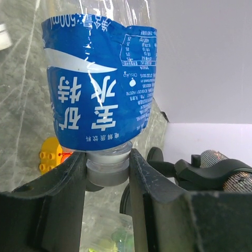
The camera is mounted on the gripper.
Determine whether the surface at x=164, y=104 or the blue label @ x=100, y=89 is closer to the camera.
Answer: The blue label @ x=100, y=89.
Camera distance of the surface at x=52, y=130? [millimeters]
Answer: 292 millimeters.
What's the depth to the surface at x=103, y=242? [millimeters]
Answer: 395 millimeters.
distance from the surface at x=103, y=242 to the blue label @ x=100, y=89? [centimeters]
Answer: 39 centimeters.
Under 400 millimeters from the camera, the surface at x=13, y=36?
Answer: Yep.
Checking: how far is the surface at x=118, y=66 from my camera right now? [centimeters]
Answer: 9 centimeters.
